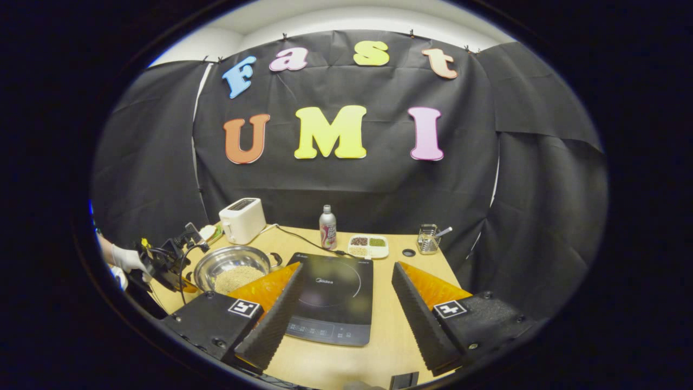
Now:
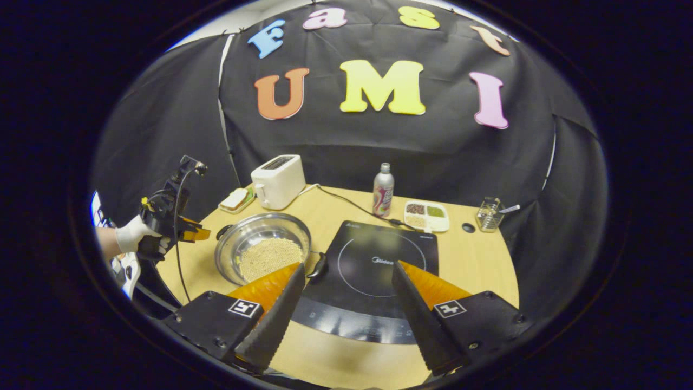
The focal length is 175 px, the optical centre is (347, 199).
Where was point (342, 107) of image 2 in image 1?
[296, 154]
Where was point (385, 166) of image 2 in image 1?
[327, 207]
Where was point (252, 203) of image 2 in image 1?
[220, 239]
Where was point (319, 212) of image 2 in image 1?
[277, 246]
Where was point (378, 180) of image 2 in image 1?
[322, 219]
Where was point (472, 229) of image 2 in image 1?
[412, 254]
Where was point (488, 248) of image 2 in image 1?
[428, 267]
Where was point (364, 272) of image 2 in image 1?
[310, 291]
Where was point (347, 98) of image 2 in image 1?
[300, 146]
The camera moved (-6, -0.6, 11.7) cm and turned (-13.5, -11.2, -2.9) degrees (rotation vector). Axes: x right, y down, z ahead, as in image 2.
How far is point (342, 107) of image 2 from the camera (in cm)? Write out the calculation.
In image 1: (296, 154)
Lens distortion: too large to triangulate
Depth ~ 64.7 cm
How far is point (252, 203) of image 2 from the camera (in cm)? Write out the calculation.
In image 1: (220, 239)
Lens distortion: too large to triangulate
Depth ~ 66.1 cm
